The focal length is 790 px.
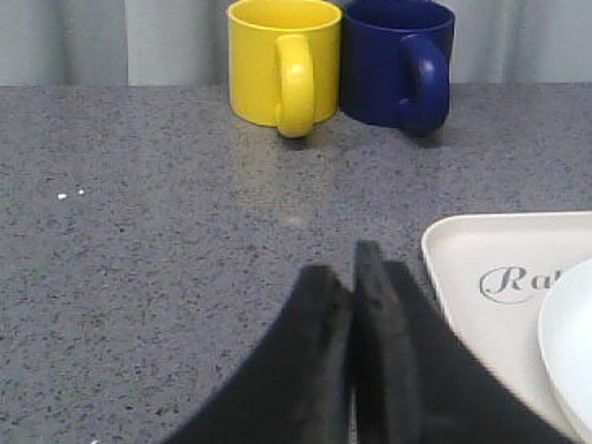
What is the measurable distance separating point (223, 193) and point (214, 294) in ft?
0.35

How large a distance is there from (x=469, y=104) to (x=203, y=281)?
312 millimetres

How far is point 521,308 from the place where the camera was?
0.42 meters

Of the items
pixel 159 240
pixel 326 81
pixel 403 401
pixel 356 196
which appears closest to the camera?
pixel 403 401

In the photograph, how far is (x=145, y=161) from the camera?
565 mm

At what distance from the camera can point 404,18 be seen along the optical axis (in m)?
0.63

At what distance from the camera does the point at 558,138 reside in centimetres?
59.8

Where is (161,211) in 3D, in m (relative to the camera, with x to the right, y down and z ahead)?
(-0.084, -0.007, 0.507)

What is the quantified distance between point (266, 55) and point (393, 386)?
1.670 ft

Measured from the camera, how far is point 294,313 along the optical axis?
105mm

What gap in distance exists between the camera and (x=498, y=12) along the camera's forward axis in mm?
665

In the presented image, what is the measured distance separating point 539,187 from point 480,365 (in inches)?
18.49

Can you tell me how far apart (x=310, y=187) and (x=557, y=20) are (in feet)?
0.98

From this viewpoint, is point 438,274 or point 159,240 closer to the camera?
point 438,274

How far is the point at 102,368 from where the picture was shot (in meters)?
0.39

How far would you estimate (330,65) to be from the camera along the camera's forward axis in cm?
59.5

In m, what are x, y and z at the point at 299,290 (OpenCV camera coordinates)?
(0.001, 0.009, 0.111)

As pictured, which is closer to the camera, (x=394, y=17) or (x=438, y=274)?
(x=438, y=274)

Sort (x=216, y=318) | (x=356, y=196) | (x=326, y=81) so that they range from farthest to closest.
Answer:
(x=326, y=81)
(x=356, y=196)
(x=216, y=318)

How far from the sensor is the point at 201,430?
77 millimetres

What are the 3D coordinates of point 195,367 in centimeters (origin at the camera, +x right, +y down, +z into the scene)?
(-4.7, 6.7, 38.9)

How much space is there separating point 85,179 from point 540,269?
0.30 metres

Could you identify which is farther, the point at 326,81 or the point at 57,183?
the point at 326,81
